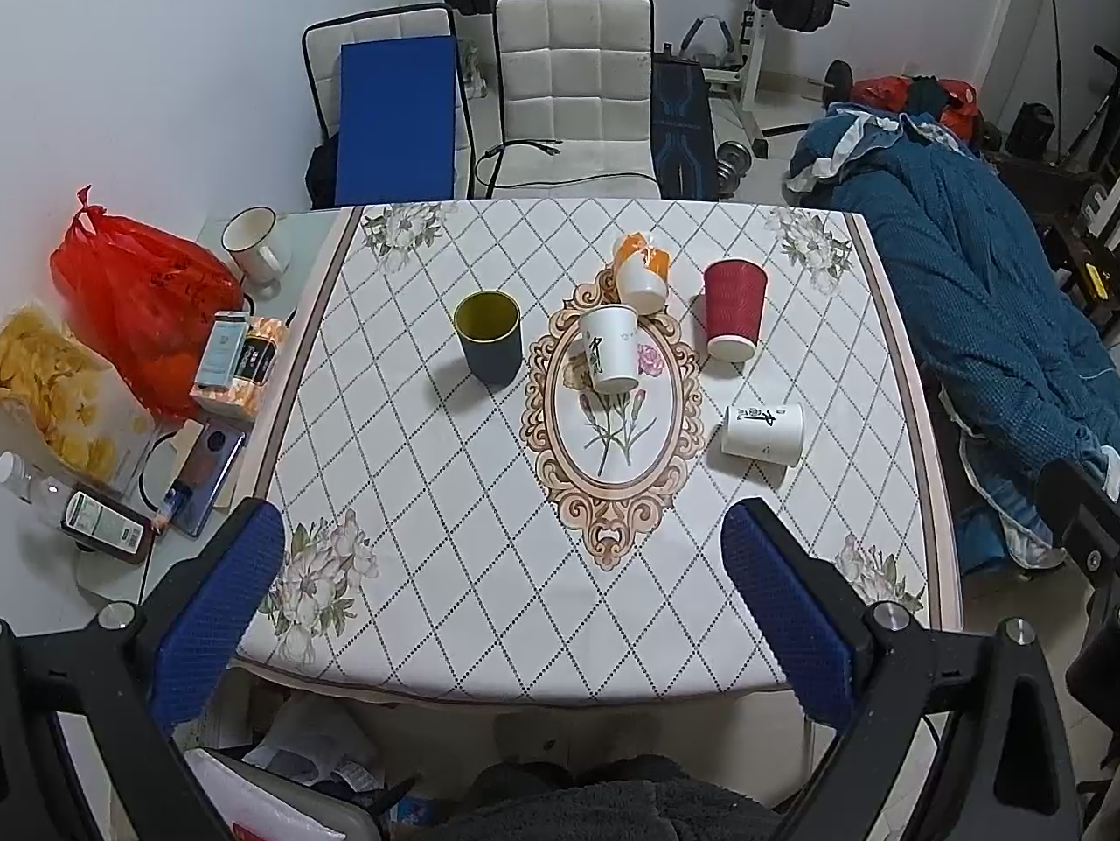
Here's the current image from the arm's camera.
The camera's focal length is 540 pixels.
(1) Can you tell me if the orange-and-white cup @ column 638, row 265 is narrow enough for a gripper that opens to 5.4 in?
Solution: yep
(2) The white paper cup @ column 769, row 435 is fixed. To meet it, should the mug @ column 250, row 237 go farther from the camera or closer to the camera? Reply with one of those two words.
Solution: closer
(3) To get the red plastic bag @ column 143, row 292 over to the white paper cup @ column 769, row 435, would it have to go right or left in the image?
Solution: right
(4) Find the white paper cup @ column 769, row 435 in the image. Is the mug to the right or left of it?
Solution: left
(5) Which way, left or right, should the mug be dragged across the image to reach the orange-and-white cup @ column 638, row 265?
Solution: right
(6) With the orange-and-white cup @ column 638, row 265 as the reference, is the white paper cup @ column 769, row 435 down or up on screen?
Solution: down
